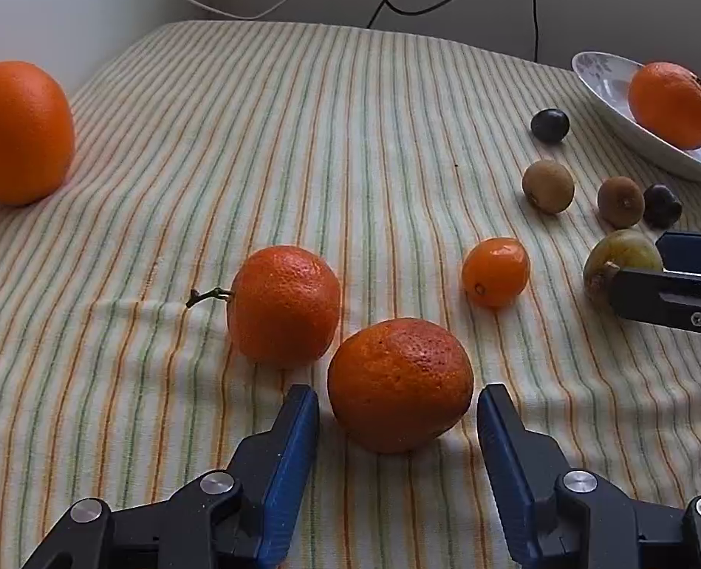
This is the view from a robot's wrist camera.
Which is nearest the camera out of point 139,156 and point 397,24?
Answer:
point 139,156
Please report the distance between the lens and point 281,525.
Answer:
approx. 77 mm
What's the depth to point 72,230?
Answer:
approx. 172 mm
